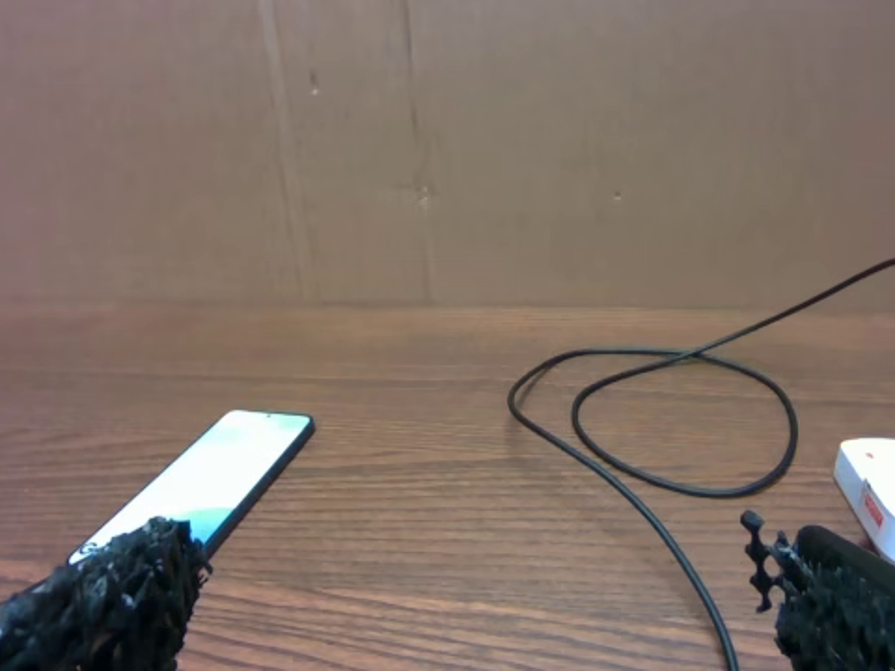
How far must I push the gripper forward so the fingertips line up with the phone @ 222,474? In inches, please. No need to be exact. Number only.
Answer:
10
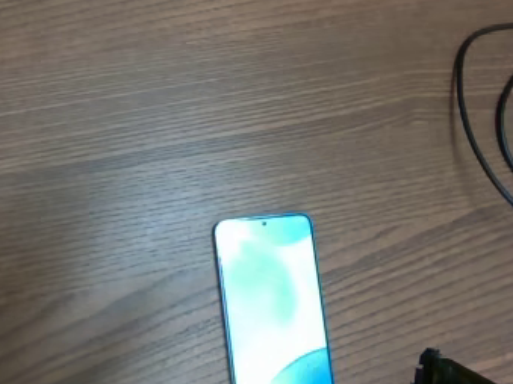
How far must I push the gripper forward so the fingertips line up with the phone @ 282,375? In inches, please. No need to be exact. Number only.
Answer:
8
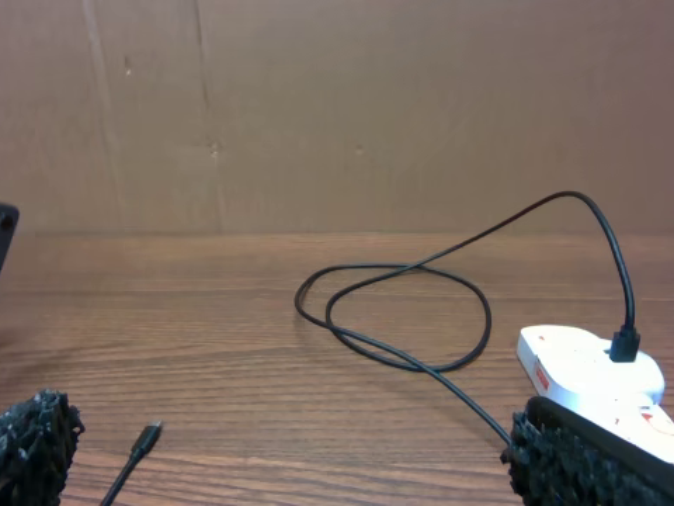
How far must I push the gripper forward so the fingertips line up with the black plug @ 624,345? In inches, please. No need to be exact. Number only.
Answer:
6
